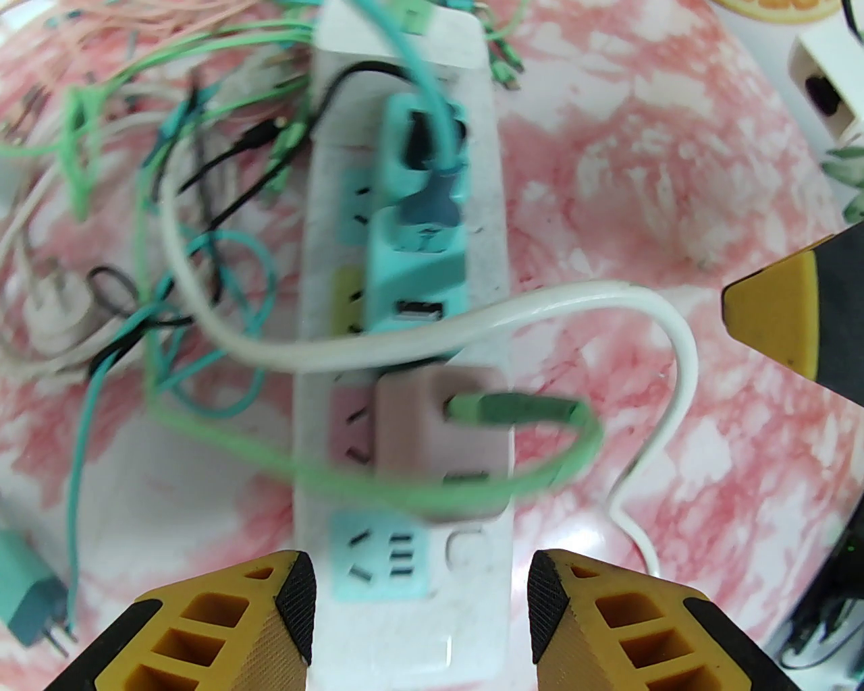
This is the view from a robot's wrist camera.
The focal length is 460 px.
With +z pointing forward from the camera, does the long power strip at (487, 202) have the greater z coordinate compared with the pink plug at (406, 438)? Format: JSON
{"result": "yes"}
A robot must reject the incorrect claim about distance to the camera. Which does it reject: the pink plug at (406, 438) is nearer or the long power strip at (487, 202) is nearer? Format: JSON
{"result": "the long power strip is nearer"}
Measuring in pixels up from the bottom edge of the photo, is the pink plug at (406, 438) at a lesser height than the long power strip at (487, 202)? Format: JSON
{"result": "yes"}
